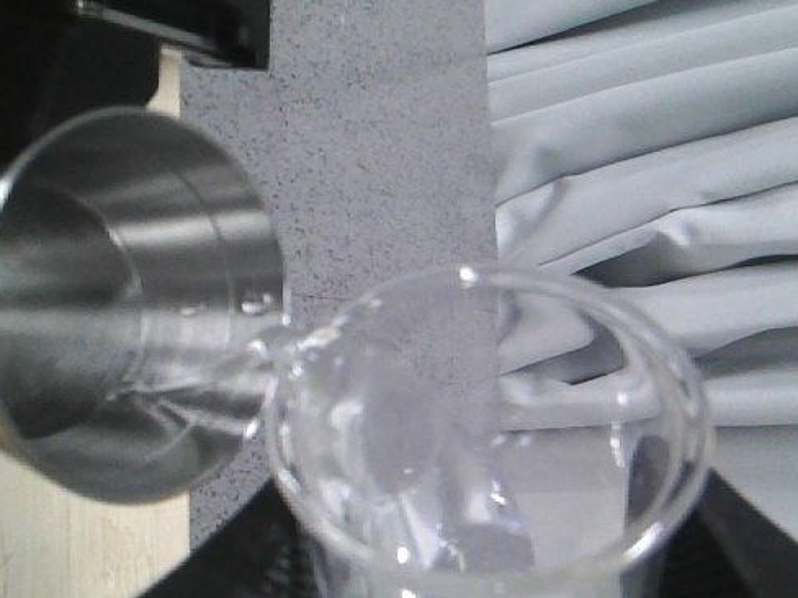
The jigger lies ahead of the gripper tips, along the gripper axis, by 12 mm.
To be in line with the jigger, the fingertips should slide 54 mm to the left.
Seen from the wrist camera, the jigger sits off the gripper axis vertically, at 33 mm up.
